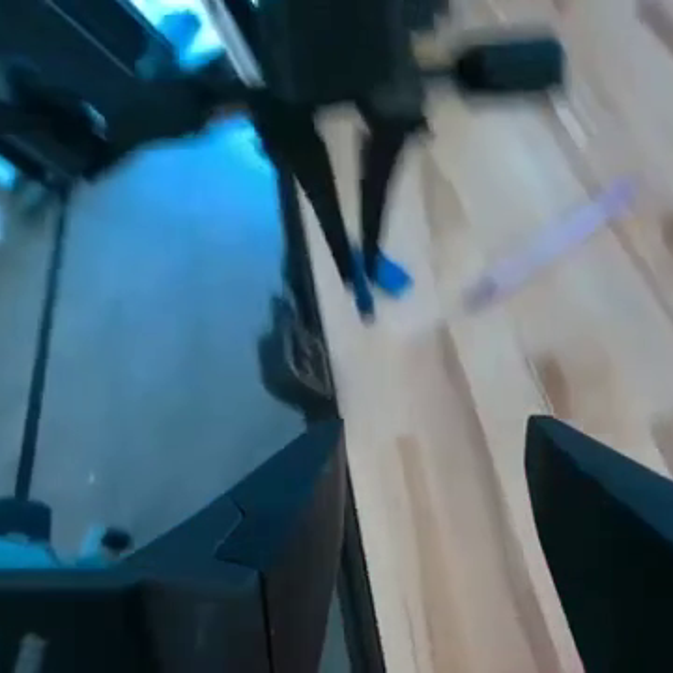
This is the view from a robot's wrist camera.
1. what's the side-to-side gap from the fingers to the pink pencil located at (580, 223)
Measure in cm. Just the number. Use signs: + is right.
+12.0
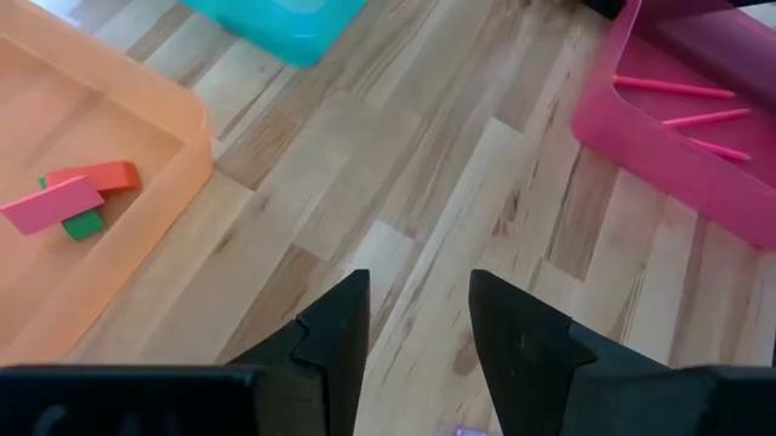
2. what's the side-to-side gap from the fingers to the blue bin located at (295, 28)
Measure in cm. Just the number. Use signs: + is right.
-8.5
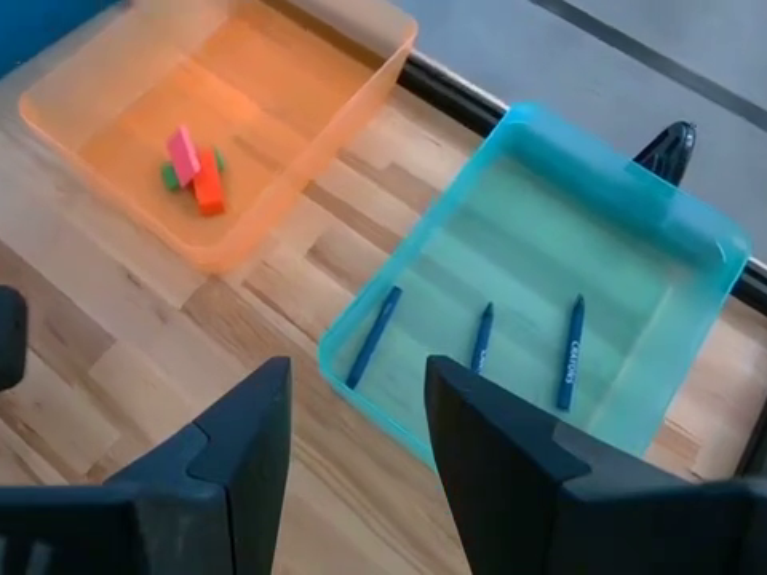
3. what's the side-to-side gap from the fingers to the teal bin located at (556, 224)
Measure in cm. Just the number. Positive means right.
+18.3
